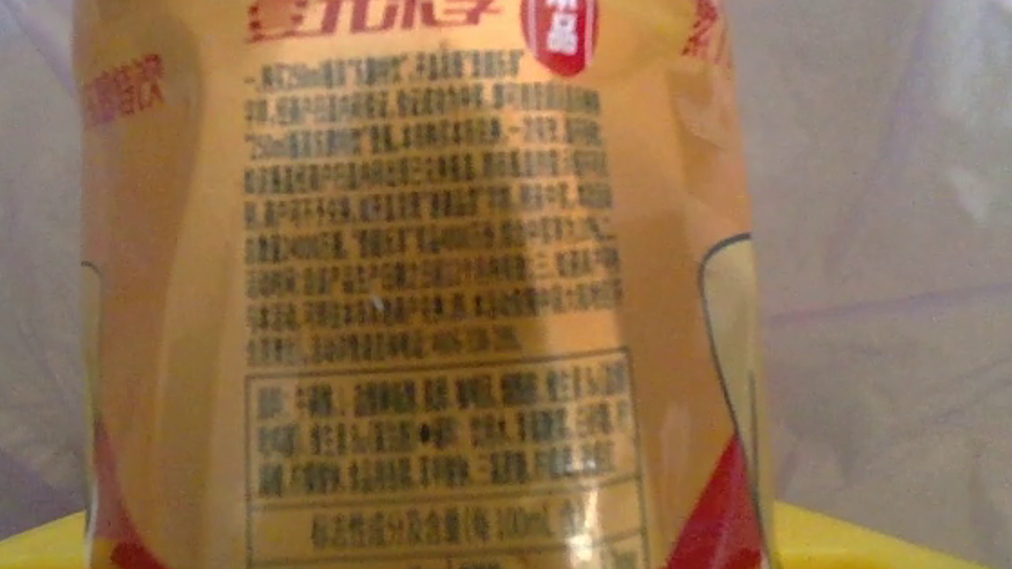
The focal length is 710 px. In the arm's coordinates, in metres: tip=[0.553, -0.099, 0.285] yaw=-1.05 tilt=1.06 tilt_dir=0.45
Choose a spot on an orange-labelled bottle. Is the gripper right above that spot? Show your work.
Orange-labelled bottle: pixel (417, 289)
Going straight down, the gripper lands at: (445, 515)
Offset right in the picture ≈ -0.009 m
Offset up in the picture ≈ 0.005 m
Picture right, in the arm's axes = (cos(yaw), sin(yaw)) = (cos(-1.05), sin(-1.05)) = (0.498, -0.867)
Picture up, in the arm's axes = (-sin(yaw), cos(yaw)) = (0.867, 0.498)
Move = offset right × picture right + offset up × picture up = -0.009 × (0.498, -0.867) + 0.005 × (0.867, 0.498) = (0.000, 0.010) m
Goal = tip + move = (0.553, -0.099) + (0.000, 0.010) = (0.553, -0.089) m
Length of the move = √(0.000² + 0.010²) = 0.010 m
Lined up (within 0.02 m)? 0.010 < 0.02, so yes
